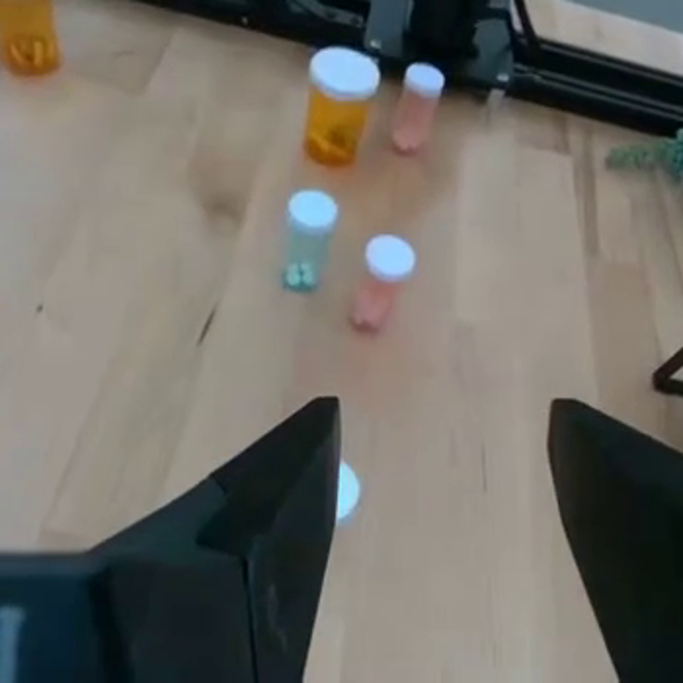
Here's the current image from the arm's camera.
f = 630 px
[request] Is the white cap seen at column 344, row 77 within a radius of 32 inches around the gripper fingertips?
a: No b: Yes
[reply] b
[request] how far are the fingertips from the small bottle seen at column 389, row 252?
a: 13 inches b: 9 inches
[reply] b
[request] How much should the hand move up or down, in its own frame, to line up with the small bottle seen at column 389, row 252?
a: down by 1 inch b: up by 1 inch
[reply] a
